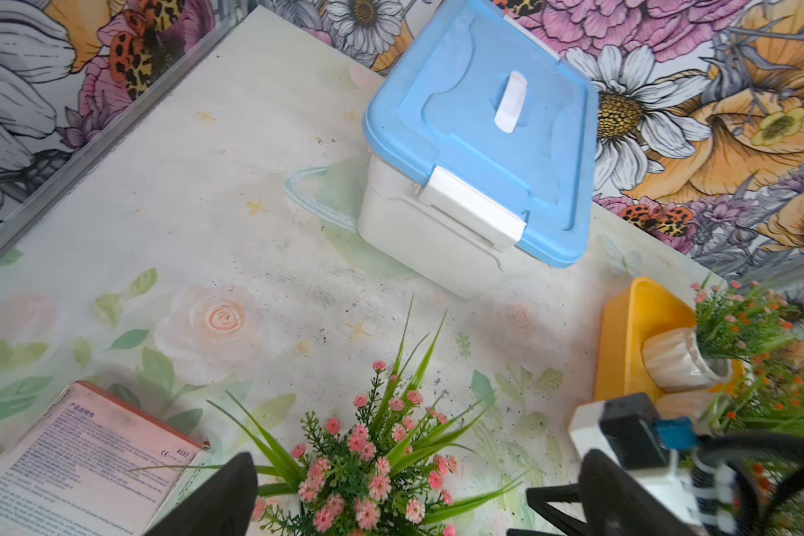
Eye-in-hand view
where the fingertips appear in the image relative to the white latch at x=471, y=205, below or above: below
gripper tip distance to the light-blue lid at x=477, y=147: 11 in
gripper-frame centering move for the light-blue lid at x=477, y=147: 2 in to the right / 2 in up
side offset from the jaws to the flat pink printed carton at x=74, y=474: 9 in to the left
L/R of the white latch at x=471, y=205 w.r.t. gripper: right
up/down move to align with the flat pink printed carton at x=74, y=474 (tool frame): 5 in down
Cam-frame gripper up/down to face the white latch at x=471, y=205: up
